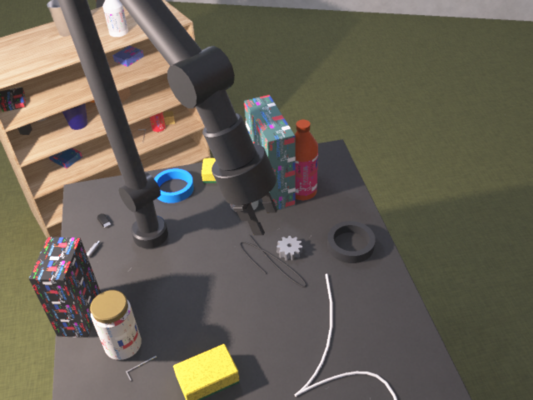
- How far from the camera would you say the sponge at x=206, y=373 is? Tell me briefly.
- Looks like 1.03 m.
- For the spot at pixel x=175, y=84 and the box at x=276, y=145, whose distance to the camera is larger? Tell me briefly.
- the box at x=276, y=145
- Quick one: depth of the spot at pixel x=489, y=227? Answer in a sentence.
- It's about 2.31 m away.
